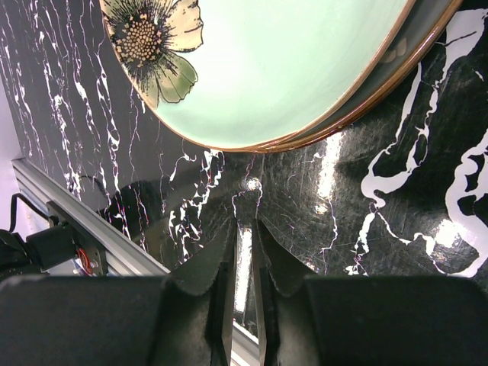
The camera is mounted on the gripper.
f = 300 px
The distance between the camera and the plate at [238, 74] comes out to one hundred fifty-six millimetres.
